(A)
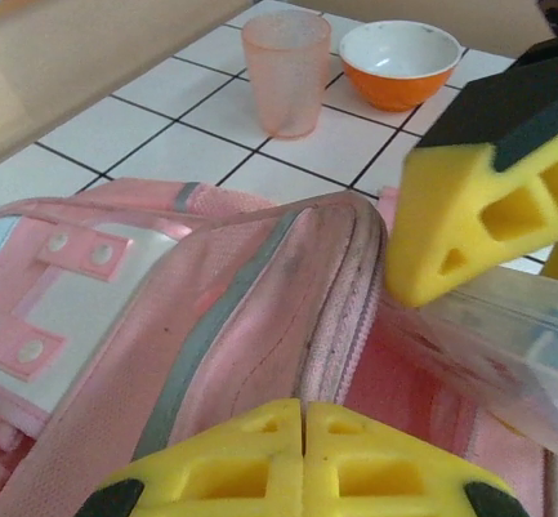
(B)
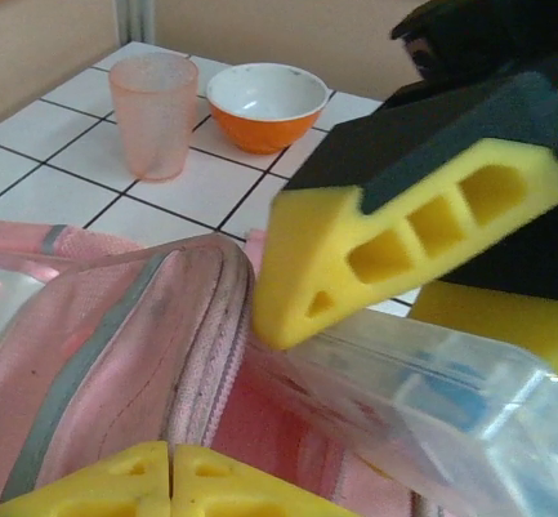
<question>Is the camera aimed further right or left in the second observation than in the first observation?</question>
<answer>right</answer>
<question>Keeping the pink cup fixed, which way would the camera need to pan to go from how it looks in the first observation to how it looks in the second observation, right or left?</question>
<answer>right</answer>
